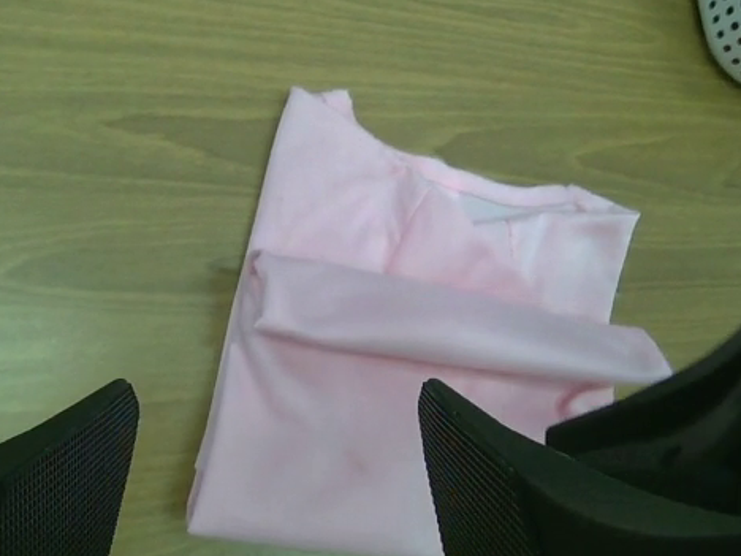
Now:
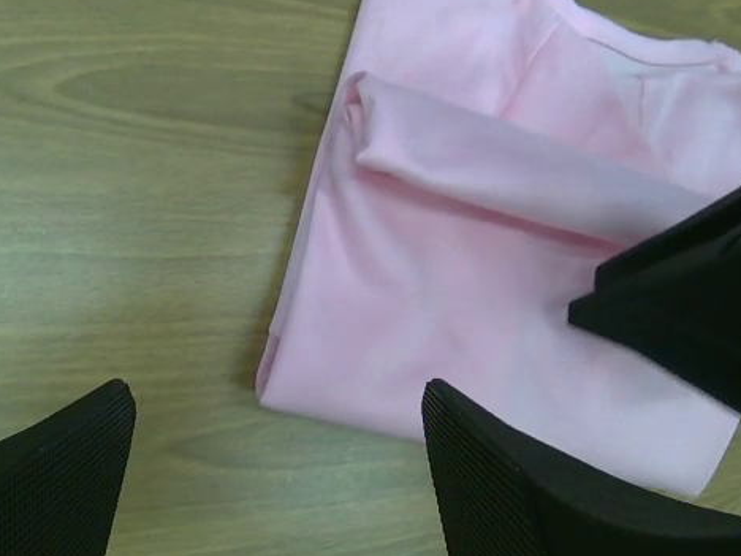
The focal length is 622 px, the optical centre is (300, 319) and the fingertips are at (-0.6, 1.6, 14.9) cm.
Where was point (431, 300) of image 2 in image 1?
[333, 433]
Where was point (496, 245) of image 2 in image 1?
[389, 381]
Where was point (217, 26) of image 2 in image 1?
[143, 211]
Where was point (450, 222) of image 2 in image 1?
[347, 365]
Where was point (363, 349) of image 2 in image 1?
[277, 477]
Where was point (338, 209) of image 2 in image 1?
[248, 360]
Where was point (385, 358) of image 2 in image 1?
[296, 484]
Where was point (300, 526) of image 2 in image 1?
out of view
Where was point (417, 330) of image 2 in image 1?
[322, 459]
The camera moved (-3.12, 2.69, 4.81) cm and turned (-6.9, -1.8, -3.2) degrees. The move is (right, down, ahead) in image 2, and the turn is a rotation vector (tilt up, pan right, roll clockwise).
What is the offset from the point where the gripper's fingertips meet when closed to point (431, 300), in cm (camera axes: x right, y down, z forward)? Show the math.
In image 1: (333, 433)
Lens distortion: small
Corrected for the turn = (333, 433) rotated by (6.9, 1.8, 3.2) degrees = (348, 359)
Disparity in x = 348 - 431 = -83 px
Pixels from centre = 348 - 300 = 48 px
Depth = (focal length * move right - pixels from centre * move ahead) / disparity = (622 * (-3.12) - 48 * 4.81) / (-83) = (-1940.64 - 230.88) / (-83) = -2171.52 / (-83) = 26.2 cm
Right of the camera = (x - centre x) * depth / focal length = (431 - 300) * 26.2 / 622 = 5.5 cm
Down from the camera = (y - centre y) * depth / focal length = (300 - 319) * 26.2 / 622 = -0.8 cm
From the fingertips = (right, down, depth) - fingertips = (5.5, -0.8, 26.2) - (-0.6, 1.6, 14.9) = (6.1, -2.4, 11.3) cm
Between the fingers? no
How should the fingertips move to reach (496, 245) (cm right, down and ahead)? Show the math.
In image 1: (389, 381)
Lens distortion: small
Corrected for the turn = (389, 381) rotated by (6.9, 1.8, 3.2) degrees = (407, 311)
Disparity in x = 407 - 496 = -89 px
Pixels from centre = 407 - 300 = 107 px
Depth = (focal length * move right - pixels from centre * move ahead) / disparity = (622 * (-3.12) - 107 * 4.81) / (-89) = (-1940.64 - 514.67) / (-89) = -2455.31 / (-89) = 27.6 cm
Right of the camera = (x - centre x) * depth / focal length = (496 - 300) * 27.6 / 622 = 8.7 cm
Down from the camera = (y - centre y) * depth / focal length = (245 - 319) * 27.6 / 622 = -3.3 cm
From the fingertips = (right, down, depth) - fingertips = (8.7, -3.3, 27.6) - (-0.6, 1.6, 14.9) = (9.3, -4.9, 12.7) cm
Between the fingers? no
